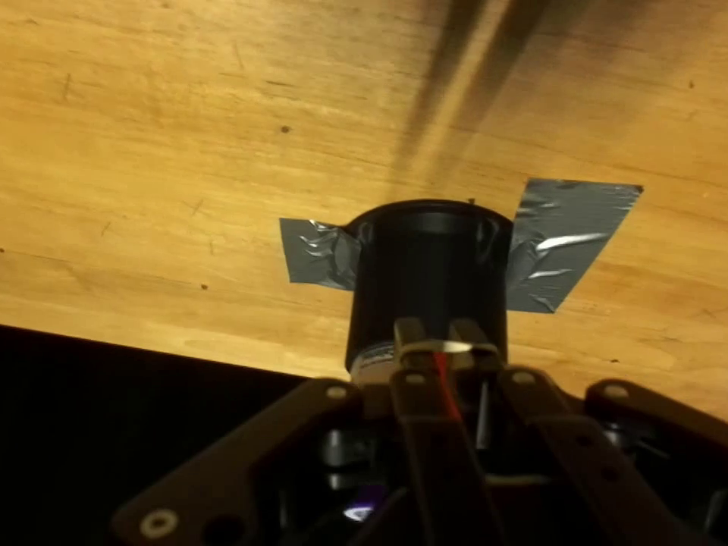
<question>Pick the nearer of the spot at (221, 101) and the black holder near (429, 280).</question>
<answer>the spot at (221, 101)</answer>
<question>Estimate how far from the lens the spot at (562, 118) is.</question>
<answer>8.6 in</answer>
<question>Who's closer to the camera, the spot at (364, 443) or the spot at (453, 374)?</question>
<answer>the spot at (364, 443)</answer>
